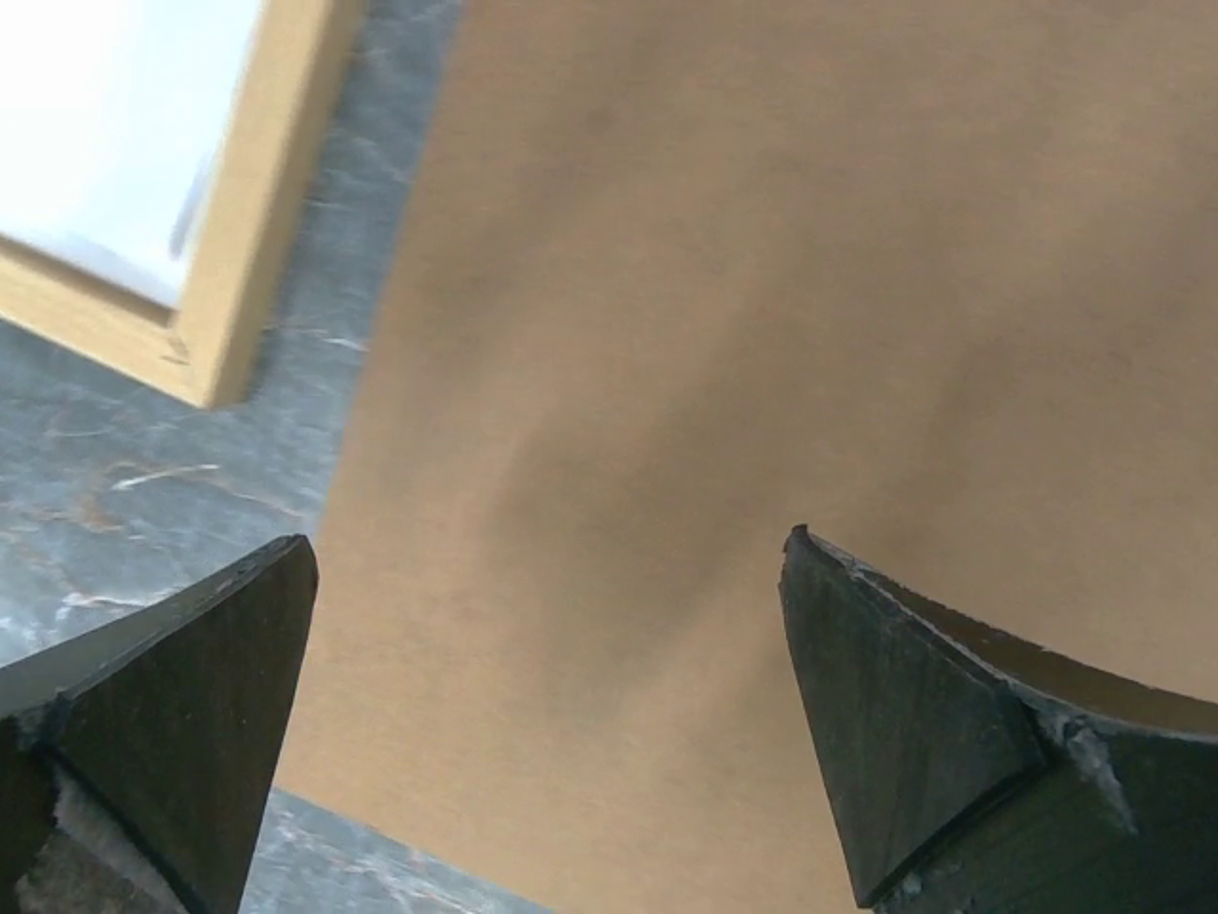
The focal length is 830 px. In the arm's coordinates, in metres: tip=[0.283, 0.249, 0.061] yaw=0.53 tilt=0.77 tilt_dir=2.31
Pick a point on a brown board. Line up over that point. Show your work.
Brown board: at (885, 271)
Going straight down, the gripper lands at: (587, 500)
Gap right in the picture: about 0.065 m
Gap up in the picture: about 0.054 m
Picture right, in the arm's axes = (cos(yaw), sin(yaw)) = (cos(0.53), sin(0.53)) = (0.863, 0.506)
Picture up, in the arm's axes = (-sin(yaw), cos(yaw)) = (-0.506, 0.863)
Move = gap right * picture right + gap up * picture up = 0.065 * (0.863, 0.506) + 0.054 * (-0.506, 0.863) = (0.029, 0.079) m
New position = tip + move = (0.283, 0.249) + (0.029, 0.079) = (0.312, 0.328) m
Distance to move = sqrt(0.029^2 + 0.079^2) = 0.084 m
Lined up already (within 0.02 m)? 0.084 >= 0.02, so no
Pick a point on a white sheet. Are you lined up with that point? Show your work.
White sheet: at (33, 113)
Going straight down, the gripper lands at: (587, 500)
Gap right in the picture: about -0.145 m
Gap up in the picture: about 0.097 m
Picture right, in the arm's axes = (cos(yaw), sin(yaw)) = (cos(0.53), sin(0.53)) = (0.863, 0.506)
Picture up, in the arm's axes = (-sin(yaw), cos(yaw)) = (-0.506, 0.863)
Move = gap right * picture right + gap up * picture up = -0.145 * (0.863, 0.506) + 0.097 * (-0.506, 0.863) = (-0.174, 0.010) m
New position = tip + move = (0.283, 0.249) + (-0.174, 0.010) = (0.109, 0.259) m
Distance to move = sqrt((-0.174)^2 + 0.010^2) = 0.174 m
Lined up (within 0.02 m)? 0.174 >= 0.02, so no
